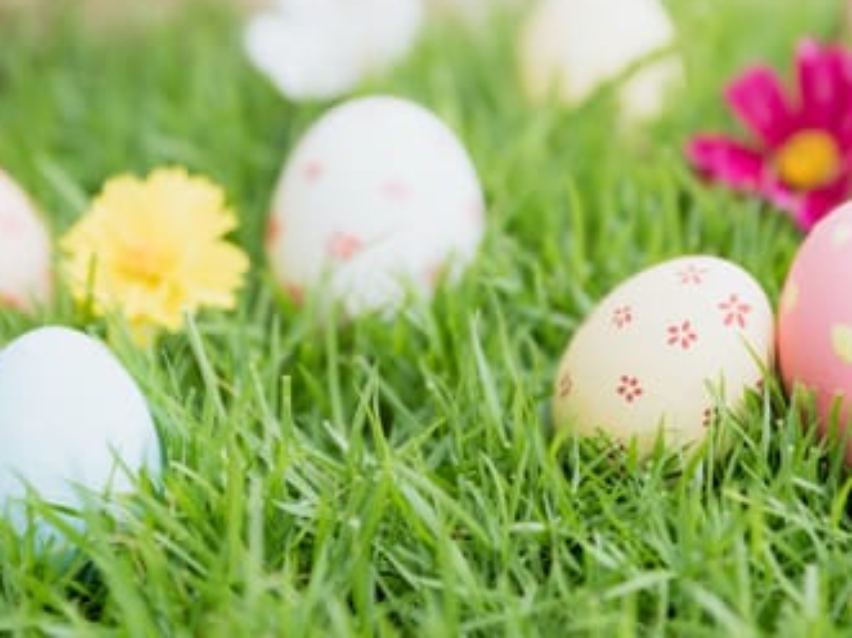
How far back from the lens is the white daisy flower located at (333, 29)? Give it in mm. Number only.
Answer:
600
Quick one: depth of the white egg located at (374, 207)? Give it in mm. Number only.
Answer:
512
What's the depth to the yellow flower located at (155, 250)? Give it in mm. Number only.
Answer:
512
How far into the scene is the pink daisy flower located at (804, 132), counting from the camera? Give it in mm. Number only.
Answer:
567
